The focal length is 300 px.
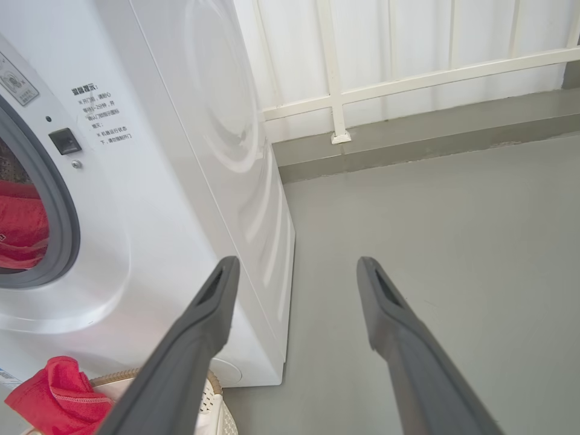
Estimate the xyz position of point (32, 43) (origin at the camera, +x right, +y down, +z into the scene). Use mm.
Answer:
(-200, -136, 231)

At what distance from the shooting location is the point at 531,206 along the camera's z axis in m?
0.800

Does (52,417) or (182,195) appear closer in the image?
(182,195)

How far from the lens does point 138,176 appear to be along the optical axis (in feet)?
0.946

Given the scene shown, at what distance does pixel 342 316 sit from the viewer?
2.105 feet

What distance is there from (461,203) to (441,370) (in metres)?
0.948

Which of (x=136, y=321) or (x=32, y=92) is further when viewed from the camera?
(x=136, y=321)

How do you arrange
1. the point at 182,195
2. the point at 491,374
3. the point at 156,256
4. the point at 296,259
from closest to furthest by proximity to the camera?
the point at 182,195
the point at 156,256
the point at 491,374
the point at 296,259

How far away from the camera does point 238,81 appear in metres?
0.565

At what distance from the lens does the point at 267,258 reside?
55.8 centimetres

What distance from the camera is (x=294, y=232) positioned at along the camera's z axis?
0.918 m

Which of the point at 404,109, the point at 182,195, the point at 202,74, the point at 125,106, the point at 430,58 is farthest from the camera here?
the point at 404,109

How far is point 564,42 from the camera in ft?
3.606

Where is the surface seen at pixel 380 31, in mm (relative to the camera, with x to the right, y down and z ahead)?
(335, -691, 1145)

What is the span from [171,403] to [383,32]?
135.9cm

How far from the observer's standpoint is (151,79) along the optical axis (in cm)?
27.3

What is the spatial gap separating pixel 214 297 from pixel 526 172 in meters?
1.160

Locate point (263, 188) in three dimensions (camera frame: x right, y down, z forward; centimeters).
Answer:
(-5.5, -5.7, 60.8)

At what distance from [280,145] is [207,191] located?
105.9 centimetres

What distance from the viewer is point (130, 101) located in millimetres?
253

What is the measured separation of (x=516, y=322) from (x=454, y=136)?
2.516ft

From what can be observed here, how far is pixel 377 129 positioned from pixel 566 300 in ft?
3.054

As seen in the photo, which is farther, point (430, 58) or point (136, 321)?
point (430, 58)
